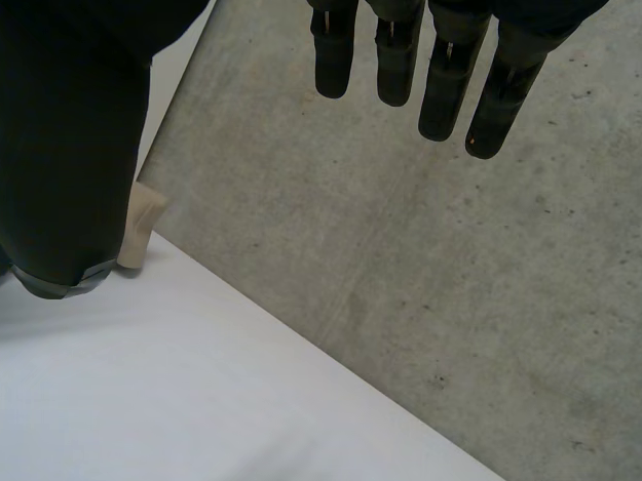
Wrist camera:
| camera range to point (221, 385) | 0.479 metres |
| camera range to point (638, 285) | 0.568 metres |
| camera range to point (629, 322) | 0.570 metres |
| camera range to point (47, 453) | 0.294 metres |
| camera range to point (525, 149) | 0.635 metres |
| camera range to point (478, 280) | 0.650 metres |
